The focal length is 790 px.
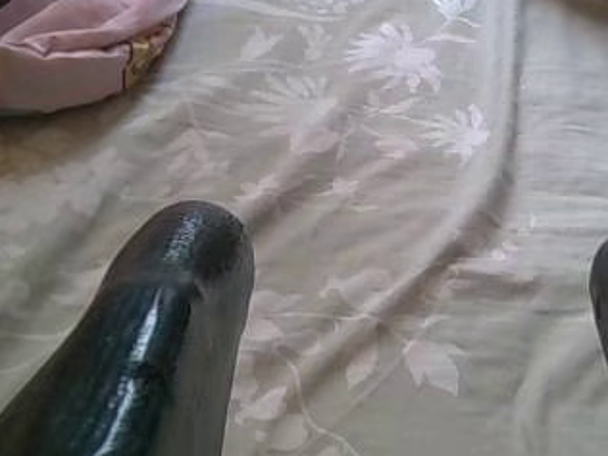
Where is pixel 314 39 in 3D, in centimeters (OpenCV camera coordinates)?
(0.9, -15.7, 64.4)

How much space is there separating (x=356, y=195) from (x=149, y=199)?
0.136 meters

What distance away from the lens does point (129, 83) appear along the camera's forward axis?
0.581 m

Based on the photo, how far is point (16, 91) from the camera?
523 millimetres

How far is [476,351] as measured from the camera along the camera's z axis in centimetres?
44.7

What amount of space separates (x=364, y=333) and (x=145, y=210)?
0.164 m

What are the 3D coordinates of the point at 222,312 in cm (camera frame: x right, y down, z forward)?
(-0.9, 1.0, 9.0)

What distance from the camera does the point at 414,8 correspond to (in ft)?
2.244

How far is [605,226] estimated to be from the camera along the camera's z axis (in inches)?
20.36

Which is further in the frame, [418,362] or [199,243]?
[418,362]

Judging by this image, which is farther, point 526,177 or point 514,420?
point 526,177

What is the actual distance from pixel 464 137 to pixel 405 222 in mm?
102

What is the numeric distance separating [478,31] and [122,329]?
644 millimetres

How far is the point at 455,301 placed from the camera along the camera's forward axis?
0.471 meters

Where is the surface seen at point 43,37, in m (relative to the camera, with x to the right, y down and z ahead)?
(-0.173, -0.127, 0.528)

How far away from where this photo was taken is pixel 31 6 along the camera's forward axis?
1.889 feet

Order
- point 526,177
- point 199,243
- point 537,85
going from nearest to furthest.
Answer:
1. point 199,243
2. point 526,177
3. point 537,85

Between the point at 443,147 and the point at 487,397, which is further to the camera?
the point at 443,147

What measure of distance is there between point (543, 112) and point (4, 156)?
0.394m

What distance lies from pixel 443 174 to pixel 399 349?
0.498 ft

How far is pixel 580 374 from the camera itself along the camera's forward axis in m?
0.439

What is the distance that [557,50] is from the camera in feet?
2.149

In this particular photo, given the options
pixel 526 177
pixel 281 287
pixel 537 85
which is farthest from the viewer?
pixel 537 85
